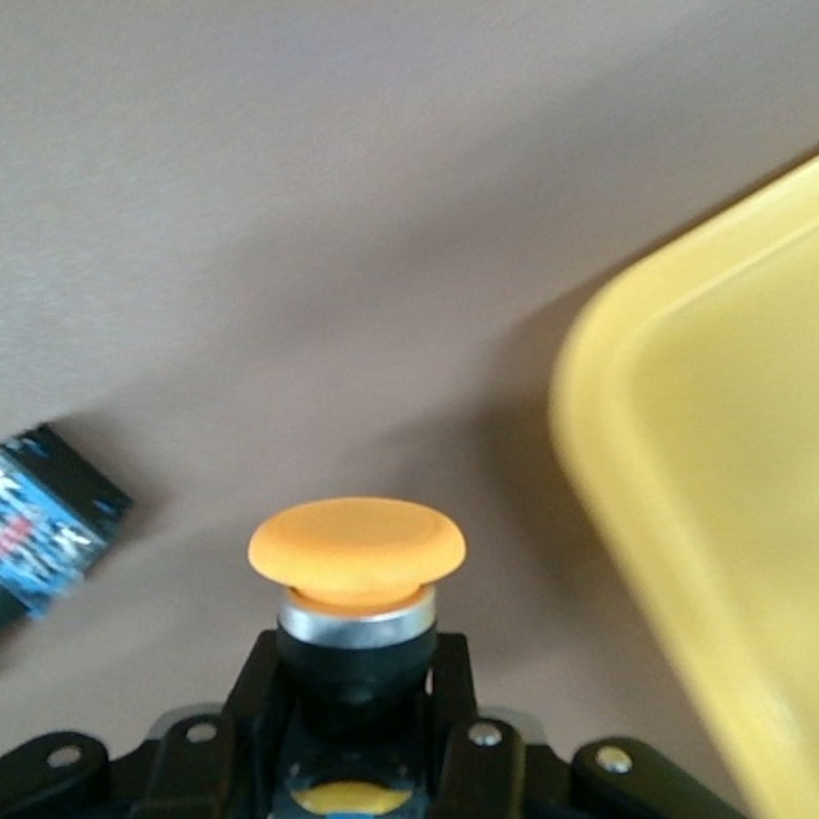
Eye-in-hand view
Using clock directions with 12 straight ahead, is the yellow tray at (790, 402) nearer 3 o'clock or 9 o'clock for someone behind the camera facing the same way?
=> 3 o'clock
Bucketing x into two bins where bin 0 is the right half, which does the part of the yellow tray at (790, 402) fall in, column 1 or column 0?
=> Column 0
